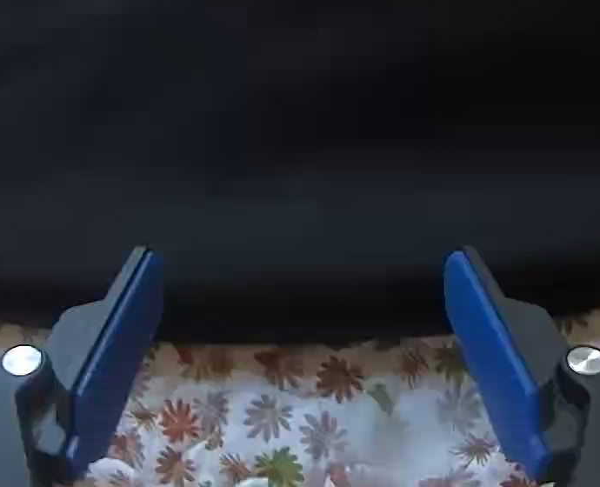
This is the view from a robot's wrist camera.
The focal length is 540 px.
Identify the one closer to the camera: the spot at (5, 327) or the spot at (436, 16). The closer one is the spot at (436, 16).
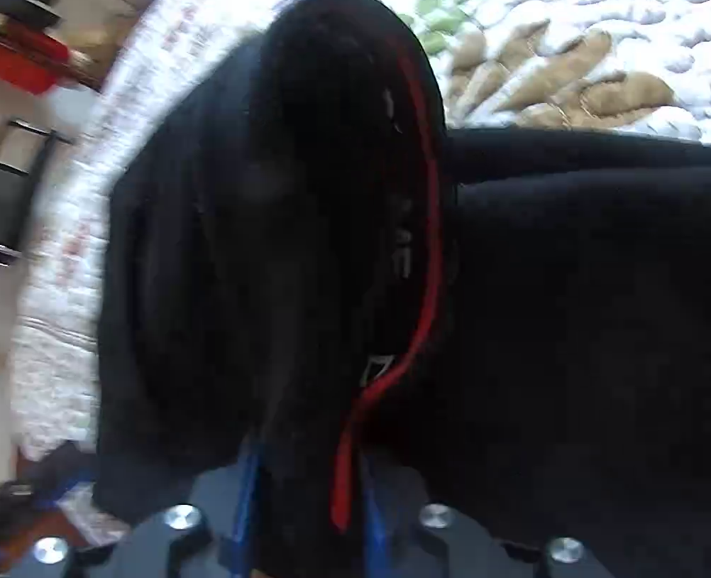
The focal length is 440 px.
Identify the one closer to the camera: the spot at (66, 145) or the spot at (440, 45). The closer one is the spot at (440, 45).
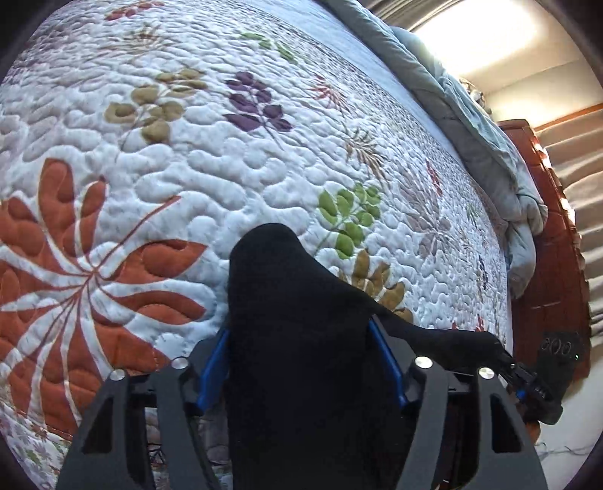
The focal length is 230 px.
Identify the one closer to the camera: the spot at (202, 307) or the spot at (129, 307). The closer one is the spot at (129, 307).
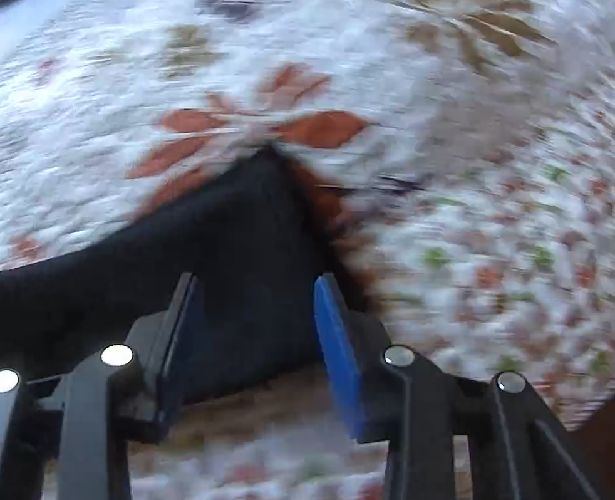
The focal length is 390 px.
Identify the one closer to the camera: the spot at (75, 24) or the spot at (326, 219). The closer one is the spot at (326, 219).
